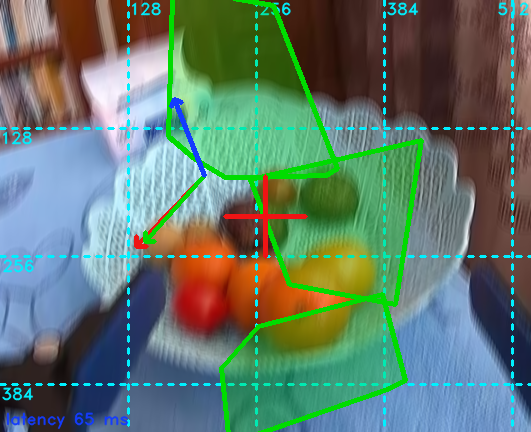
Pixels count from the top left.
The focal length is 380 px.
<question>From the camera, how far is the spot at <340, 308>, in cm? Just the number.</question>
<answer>14</answer>
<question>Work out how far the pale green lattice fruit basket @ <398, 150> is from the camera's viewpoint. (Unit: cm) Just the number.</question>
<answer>24</answer>
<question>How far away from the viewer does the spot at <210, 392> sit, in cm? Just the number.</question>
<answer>17</answer>
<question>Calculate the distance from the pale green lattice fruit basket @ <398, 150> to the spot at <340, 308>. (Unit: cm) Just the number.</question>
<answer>14</answer>
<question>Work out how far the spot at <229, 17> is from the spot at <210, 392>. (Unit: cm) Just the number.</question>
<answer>118</answer>
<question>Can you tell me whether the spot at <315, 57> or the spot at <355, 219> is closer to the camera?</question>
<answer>spot at <355, 219></answer>
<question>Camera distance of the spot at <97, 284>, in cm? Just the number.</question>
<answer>17</answer>
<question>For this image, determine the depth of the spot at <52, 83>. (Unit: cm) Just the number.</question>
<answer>101</answer>
